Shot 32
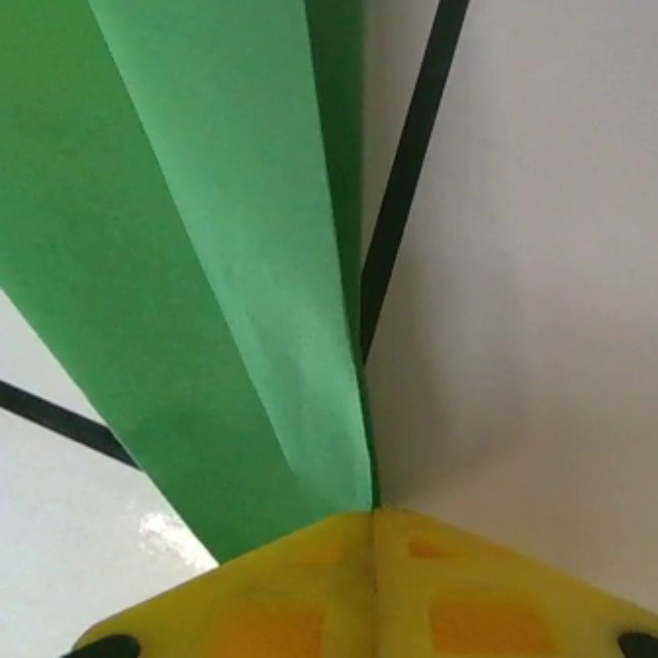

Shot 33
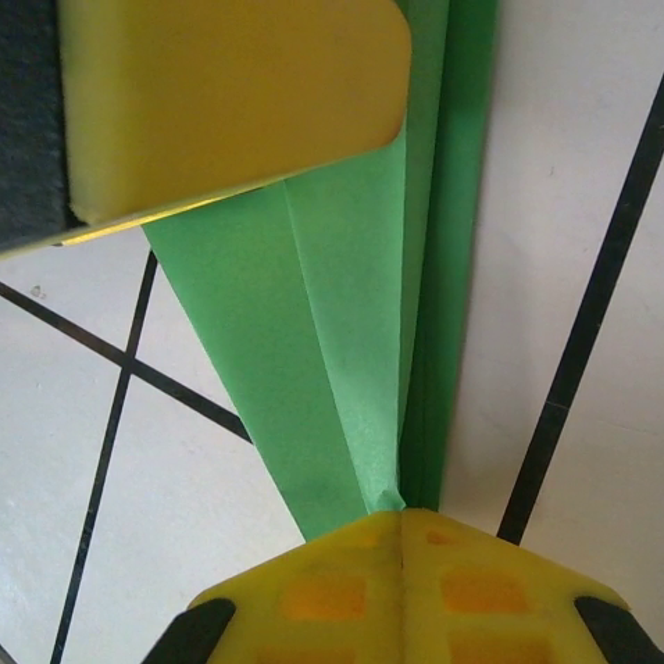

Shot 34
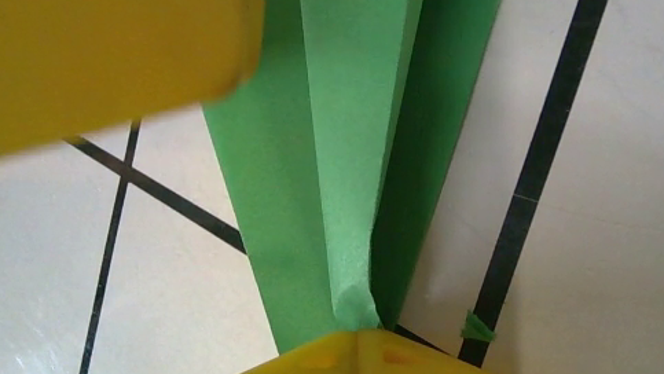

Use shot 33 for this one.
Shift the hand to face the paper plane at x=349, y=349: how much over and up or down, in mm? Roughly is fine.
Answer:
Shift it 9 millimetres to the left and 27 millimetres up.
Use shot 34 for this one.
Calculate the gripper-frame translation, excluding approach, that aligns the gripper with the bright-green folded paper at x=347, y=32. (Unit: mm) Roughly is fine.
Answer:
Move the gripper 2 millimetres to the left and 52 millimetres up.
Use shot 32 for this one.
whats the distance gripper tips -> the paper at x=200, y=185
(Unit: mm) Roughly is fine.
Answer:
My estimate: 51 millimetres.
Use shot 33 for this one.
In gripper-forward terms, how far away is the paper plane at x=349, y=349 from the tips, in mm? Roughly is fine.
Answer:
Close to 19 millimetres.
